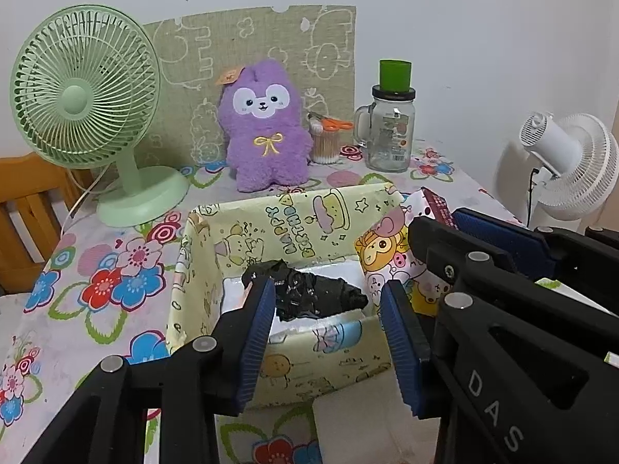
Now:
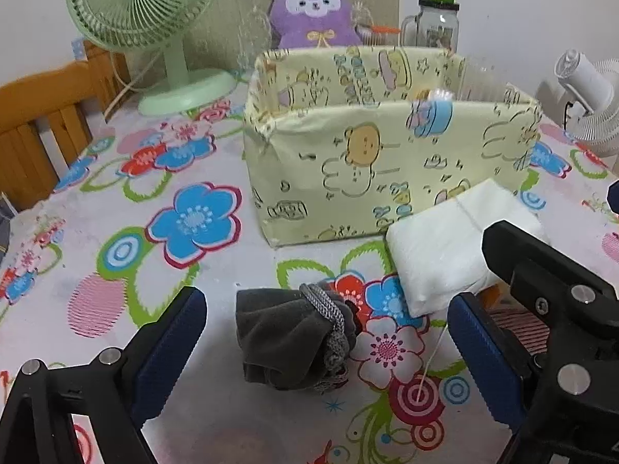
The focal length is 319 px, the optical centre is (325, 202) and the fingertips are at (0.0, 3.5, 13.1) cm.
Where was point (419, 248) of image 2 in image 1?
[338, 427]
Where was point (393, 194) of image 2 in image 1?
[313, 384]
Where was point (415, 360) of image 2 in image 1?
out of view
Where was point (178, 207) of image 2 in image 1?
[133, 356]
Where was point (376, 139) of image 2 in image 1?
[285, 361]
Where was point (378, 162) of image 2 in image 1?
[292, 372]
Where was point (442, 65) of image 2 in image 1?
[382, 202]
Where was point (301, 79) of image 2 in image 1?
[235, 232]
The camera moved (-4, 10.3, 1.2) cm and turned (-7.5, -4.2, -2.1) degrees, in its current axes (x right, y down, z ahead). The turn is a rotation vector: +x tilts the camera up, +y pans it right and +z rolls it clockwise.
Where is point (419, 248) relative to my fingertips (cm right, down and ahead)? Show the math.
Same point in image 1: (338, 427)
Lens distortion: too large to triangulate
Estimated depth ≈ 17.9 cm
Right of the camera ≈ 5.5 cm
Down from the camera ≈ 2.7 cm
Offset = (right, down, depth) - fingertips = (5.5, 2.7, 17.9) - (0.0, 3.5, 13.1) = (5.5, -0.8, 4.8) cm
Between the fingers? no
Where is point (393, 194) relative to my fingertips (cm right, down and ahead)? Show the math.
Same point in image 1: (313, 384)
Lens distortion: too large to triangulate
Estimated depth ≈ 19.4 cm
Right of the camera ≈ 4.3 cm
Down from the camera ≈ -0.5 cm
Offset = (right, down, depth) - fingertips = (4.3, -0.5, 19.4) - (0.0, 3.5, 13.1) = (4.3, -4.0, 6.3) cm
Between the fingers? no
